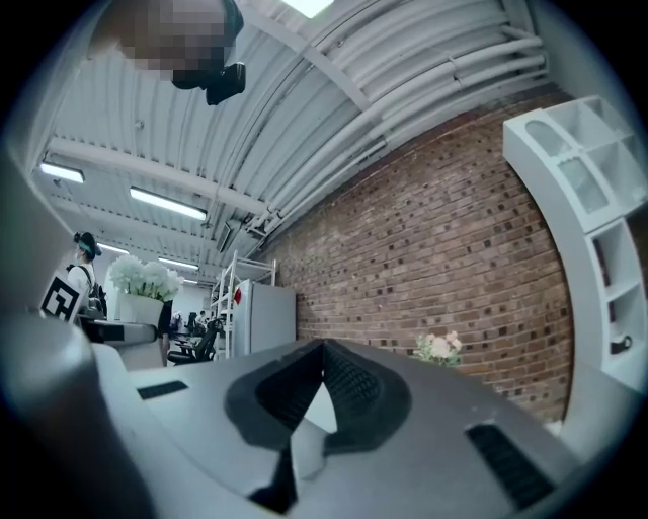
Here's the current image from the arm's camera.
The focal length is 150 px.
Q: What is the range offset of the spot at pixel column 271, row 291 behind the spot at pixel column 363, row 291, in centimetres?
A: 34
Q: What is the range offset of the spot at pixel column 307, row 138 behind the spot at pixel column 371, row 243, in centimetres?
A: 24
Q: What is the range offset of the spot at pixel column 211, row 329 behind the spot at pixel column 367, row 198, in centimetres?
A: 36
